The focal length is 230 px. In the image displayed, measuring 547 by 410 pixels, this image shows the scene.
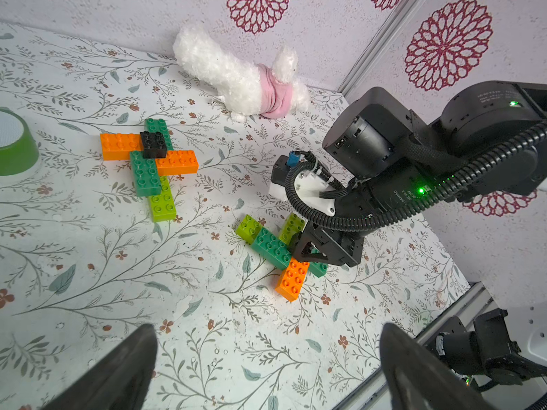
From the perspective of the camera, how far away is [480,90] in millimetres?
201

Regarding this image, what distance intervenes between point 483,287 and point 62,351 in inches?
34.24

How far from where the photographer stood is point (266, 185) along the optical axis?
473 mm

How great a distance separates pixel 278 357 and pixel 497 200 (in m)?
0.67

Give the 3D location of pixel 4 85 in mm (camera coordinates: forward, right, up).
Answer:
(344, -404, 169)

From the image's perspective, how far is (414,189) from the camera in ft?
0.70

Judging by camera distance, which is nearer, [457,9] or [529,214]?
[529,214]

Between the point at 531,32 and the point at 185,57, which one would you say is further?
the point at 531,32

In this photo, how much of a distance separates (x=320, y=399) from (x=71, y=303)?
0.33 metres

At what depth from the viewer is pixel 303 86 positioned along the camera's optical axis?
542 millimetres

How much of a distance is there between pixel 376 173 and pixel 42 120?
0.47m

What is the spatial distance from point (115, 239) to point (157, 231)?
5.1 cm

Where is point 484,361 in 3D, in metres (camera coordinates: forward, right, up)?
(0.367, 0.327, -0.227)

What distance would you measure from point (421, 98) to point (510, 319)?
1.944 feet

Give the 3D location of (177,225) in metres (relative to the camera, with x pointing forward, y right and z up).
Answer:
(0.355, -0.146, -0.029)

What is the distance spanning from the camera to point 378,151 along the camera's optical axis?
21.5cm

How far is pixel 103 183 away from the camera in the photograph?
337 millimetres

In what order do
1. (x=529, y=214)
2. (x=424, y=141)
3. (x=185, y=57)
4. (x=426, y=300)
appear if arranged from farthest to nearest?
(x=529, y=214) → (x=426, y=300) → (x=185, y=57) → (x=424, y=141)

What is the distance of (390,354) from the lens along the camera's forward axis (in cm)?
8.8

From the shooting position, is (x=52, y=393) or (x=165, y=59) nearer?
(x=52, y=393)

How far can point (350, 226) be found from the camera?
25.2 centimetres

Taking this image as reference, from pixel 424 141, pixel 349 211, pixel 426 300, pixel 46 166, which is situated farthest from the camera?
pixel 426 300

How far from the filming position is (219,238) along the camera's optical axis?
374mm
